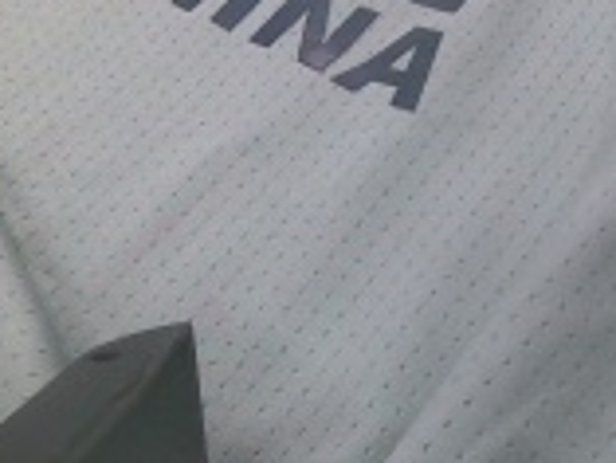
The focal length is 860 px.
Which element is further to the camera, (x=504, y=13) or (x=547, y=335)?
(x=504, y=13)

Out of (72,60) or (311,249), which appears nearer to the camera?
(311,249)

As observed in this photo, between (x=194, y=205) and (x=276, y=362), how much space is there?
0.03 m

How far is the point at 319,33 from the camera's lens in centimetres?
15.2

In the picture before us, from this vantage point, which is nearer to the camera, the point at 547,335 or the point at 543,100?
the point at 547,335

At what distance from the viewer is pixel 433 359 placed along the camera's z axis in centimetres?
9.7

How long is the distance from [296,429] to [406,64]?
7.2 cm

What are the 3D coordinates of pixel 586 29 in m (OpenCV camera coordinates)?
(0.047, -0.034, 0.143)

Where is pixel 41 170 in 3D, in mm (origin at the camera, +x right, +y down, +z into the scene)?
(-38, -8, 134)

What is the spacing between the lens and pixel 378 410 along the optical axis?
0.10 meters

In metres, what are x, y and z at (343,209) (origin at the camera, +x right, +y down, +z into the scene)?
(0.005, -0.003, 0.115)

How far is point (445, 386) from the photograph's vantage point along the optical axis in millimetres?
94

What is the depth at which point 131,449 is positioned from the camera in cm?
7.9

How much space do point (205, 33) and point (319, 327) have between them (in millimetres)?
73

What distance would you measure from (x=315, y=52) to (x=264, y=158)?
30 millimetres

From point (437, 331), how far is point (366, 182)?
28 mm

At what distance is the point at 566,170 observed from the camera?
11.3 cm

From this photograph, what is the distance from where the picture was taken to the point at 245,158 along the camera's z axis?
0.13 m

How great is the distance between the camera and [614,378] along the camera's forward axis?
3.60 inches

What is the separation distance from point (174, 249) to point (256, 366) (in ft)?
0.08

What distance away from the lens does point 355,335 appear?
0.10 metres
